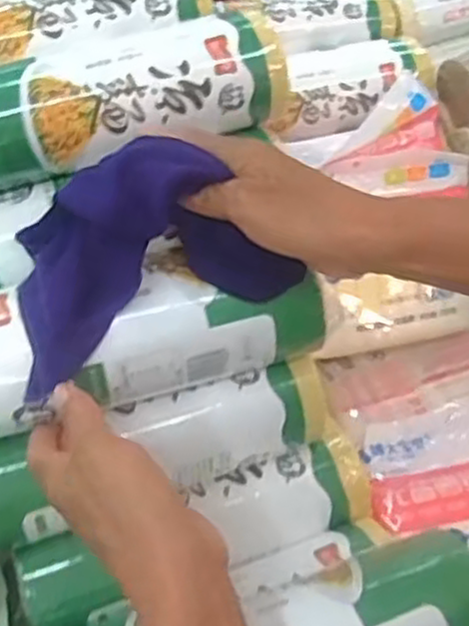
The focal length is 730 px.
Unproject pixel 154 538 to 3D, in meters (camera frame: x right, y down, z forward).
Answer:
(-0.034, 0.093, 0.319)

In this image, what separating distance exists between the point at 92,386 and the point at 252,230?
13.1 centimetres

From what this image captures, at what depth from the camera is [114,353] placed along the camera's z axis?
0.42 metres

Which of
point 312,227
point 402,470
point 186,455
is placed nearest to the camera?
point 312,227

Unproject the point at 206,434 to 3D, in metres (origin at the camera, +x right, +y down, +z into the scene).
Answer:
(-0.019, 0.076, 0.479)

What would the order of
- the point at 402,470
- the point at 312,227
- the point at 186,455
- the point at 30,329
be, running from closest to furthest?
1. the point at 312,227
2. the point at 30,329
3. the point at 186,455
4. the point at 402,470

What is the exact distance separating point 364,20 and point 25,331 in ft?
1.64

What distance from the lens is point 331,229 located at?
371mm

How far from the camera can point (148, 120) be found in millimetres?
464

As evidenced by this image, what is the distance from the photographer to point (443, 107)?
722mm

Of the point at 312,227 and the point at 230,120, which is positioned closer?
the point at 312,227

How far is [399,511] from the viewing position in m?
0.60

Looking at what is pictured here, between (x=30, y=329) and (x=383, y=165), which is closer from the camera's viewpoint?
(x=30, y=329)

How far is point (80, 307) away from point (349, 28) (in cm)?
45.8

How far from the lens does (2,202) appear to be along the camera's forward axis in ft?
1.54

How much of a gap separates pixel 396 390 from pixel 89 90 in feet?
1.32

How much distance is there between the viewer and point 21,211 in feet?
1.55

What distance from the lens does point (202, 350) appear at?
437 mm

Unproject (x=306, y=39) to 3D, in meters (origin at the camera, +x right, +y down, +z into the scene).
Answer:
(0.072, -0.271, 0.708)

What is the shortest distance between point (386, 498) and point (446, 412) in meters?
0.10

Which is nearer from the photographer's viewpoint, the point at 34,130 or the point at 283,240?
the point at 283,240

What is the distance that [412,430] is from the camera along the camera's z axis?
650 millimetres
